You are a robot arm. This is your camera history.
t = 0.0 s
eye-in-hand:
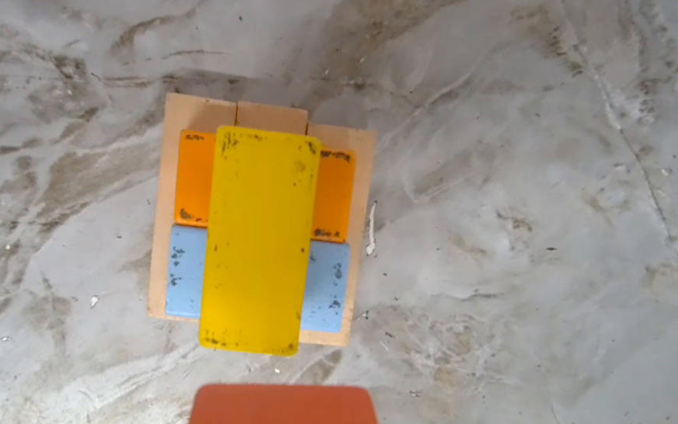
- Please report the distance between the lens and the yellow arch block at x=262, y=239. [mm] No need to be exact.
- 139 mm.
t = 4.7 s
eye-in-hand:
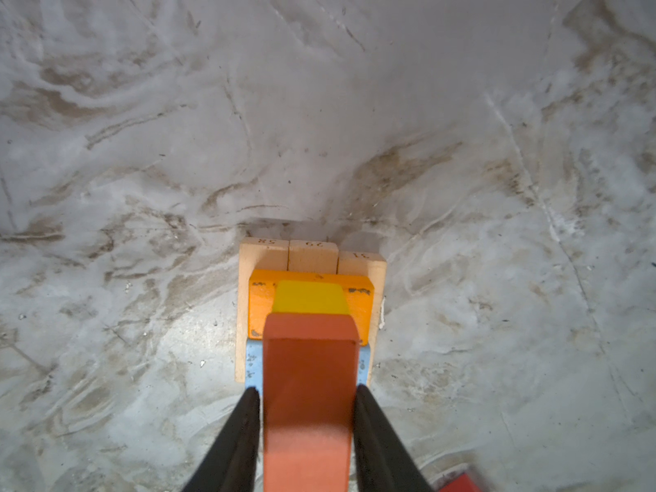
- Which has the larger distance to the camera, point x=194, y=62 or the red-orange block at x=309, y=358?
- Point x=194, y=62.
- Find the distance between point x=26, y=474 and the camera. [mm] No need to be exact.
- 168 mm.
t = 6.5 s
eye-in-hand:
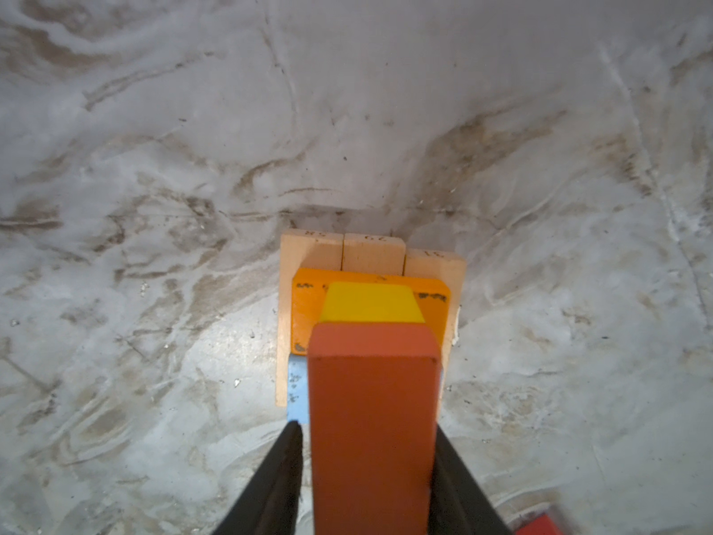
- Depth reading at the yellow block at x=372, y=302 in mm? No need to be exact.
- 89 mm.
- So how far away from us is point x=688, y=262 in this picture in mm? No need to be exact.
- 134 mm.
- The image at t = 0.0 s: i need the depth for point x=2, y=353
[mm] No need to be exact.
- 186 mm.
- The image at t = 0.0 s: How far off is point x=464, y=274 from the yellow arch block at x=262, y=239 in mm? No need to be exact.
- 105 mm.
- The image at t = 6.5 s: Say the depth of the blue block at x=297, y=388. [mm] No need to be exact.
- 117 mm.
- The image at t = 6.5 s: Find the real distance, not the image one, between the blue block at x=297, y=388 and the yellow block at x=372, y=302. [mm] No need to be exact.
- 51 mm.
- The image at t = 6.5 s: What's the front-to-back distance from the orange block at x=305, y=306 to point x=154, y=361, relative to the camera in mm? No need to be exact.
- 39 mm.
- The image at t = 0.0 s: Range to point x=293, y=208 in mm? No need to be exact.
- 140 mm.
